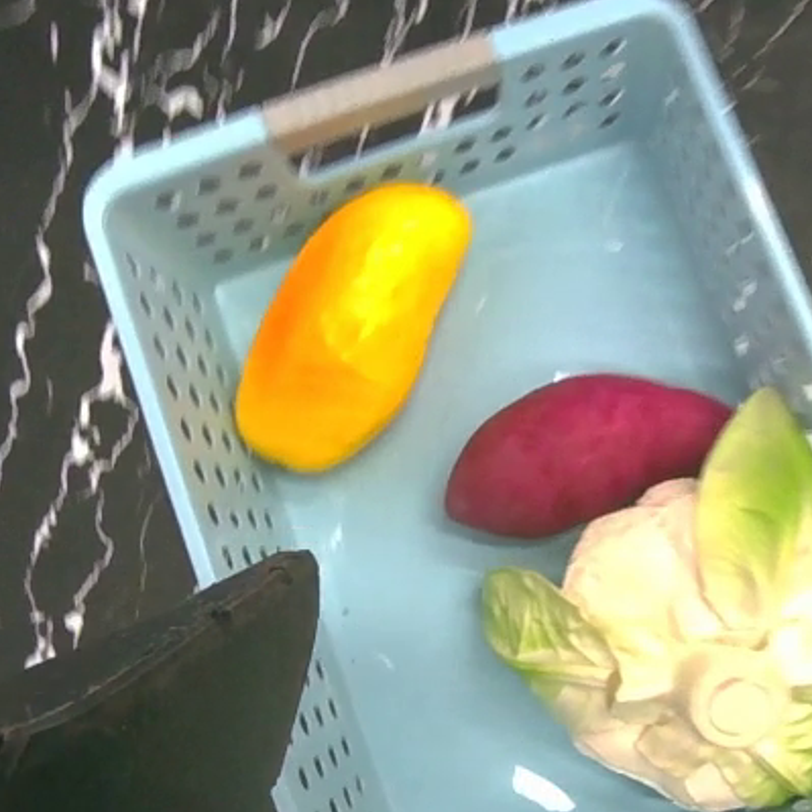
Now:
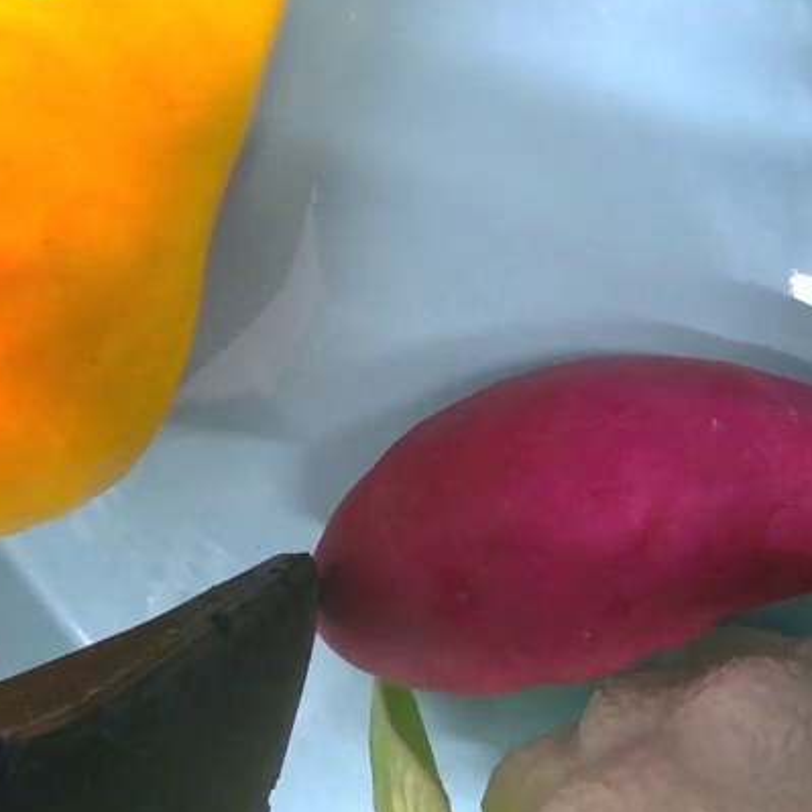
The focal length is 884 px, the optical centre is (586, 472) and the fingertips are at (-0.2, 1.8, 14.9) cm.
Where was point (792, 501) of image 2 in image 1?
[669, 428]
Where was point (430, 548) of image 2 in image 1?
[507, 460]
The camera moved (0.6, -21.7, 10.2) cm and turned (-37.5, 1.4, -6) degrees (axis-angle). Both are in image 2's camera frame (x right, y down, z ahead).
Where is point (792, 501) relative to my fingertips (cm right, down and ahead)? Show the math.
Match in image 1: (669, 428)
Lens distortion: small
With the camera's turn undone = (669, 428) rotated by (37.5, -1.4, 6) degrees = (711, -264)
Disparity in y = -264 - 501 = -765 px
Pixels from centre = -264 - 472 = -736 px
Depth = (focal length * move down - pixels from centre * move ahead) / disparity = (884 * (-21.7) - (-736) * 10.2) / (-765) = (-19182.8 - (-7507.2)) / (-765) = -11675.6 / (-765) = 15.3 cm
Right of the camera = (x - centre x) * depth / focal length = (792 - 586) * 15.3 / 884 = 3.6 cm
Down from the camera = (y - centre y) * depth / focal length = (501 - 472) * 15.3 / 884 = 0.5 cm
From the fingertips = (right, down, depth) - fingertips = (3.6, 0.5, 15.3) - (-0.2, 1.8, 14.9) = (3.8, -1.3, 0.4) cm
Would the fingertips close on that exact spot? maybe
